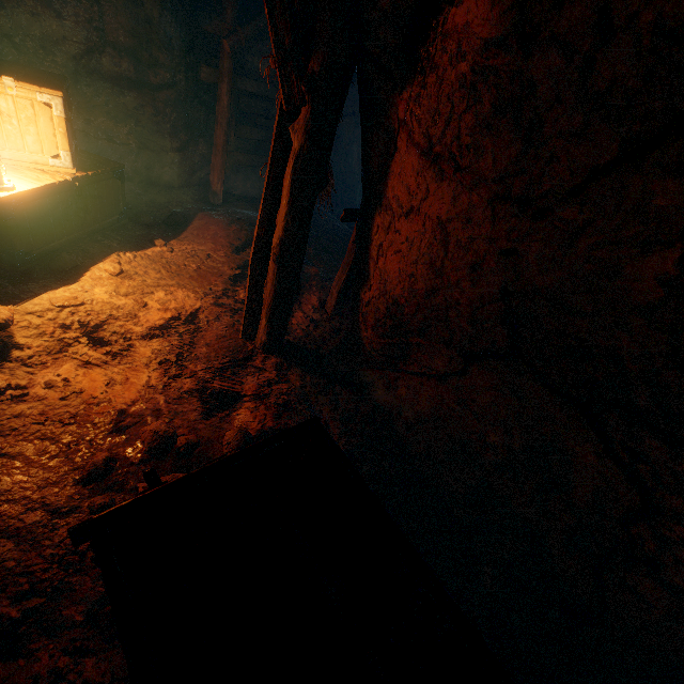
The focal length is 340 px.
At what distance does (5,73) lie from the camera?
145 inches

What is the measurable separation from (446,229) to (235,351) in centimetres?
281

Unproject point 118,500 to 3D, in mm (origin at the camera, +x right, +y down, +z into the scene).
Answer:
(-1706, 1209, 2605)

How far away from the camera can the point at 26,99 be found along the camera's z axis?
381cm

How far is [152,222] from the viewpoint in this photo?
6.00m

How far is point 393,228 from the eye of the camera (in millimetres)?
2912

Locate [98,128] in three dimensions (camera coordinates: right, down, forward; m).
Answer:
(-4.26, -3.74, 5.99)

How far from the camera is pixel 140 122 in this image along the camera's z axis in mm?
6430

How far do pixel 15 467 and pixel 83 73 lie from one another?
614 cm

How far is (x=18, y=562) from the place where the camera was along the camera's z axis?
2.13m

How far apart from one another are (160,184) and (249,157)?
77.6 inches

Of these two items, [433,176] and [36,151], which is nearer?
[433,176]

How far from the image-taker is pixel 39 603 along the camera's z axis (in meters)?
2.02

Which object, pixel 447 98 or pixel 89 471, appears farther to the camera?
pixel 89 471

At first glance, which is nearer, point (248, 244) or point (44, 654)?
point (44, 654)

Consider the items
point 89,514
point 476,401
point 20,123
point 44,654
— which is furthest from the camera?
point 20,123

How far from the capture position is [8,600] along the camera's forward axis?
1.98 m

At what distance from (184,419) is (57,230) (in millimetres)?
3253

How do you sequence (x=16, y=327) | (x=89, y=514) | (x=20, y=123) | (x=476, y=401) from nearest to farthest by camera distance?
(x=89, y=514), (x=476, y=401), (x=16, y=327), (x=20, y=123)

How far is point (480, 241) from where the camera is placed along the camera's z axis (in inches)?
95.3

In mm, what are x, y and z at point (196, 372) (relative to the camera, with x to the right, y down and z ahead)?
(-1637, 342, 3838)

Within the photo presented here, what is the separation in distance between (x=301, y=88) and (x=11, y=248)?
3752 millimetres

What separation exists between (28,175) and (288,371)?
3.80m
